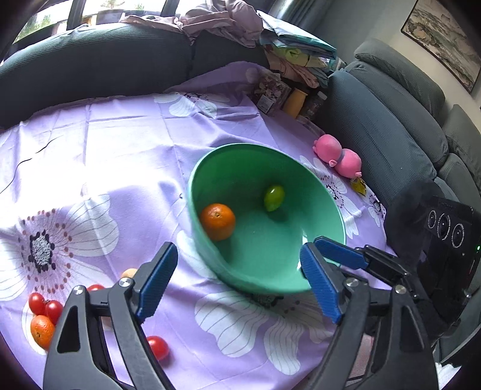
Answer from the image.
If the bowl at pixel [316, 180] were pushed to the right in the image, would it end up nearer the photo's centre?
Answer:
No
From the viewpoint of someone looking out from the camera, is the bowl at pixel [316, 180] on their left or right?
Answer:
Right
